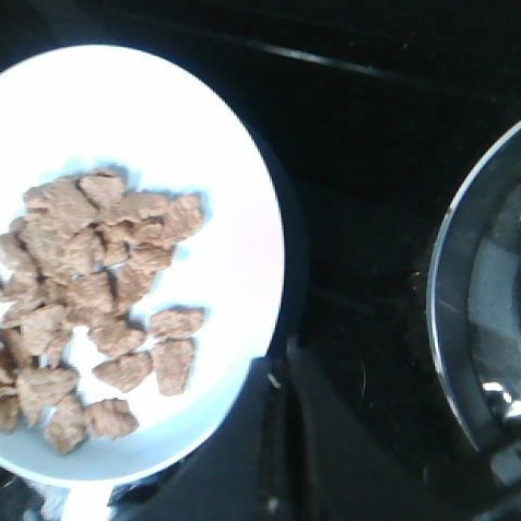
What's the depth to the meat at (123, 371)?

236 mm

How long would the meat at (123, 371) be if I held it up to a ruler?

23 mm

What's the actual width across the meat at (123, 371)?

14 mm

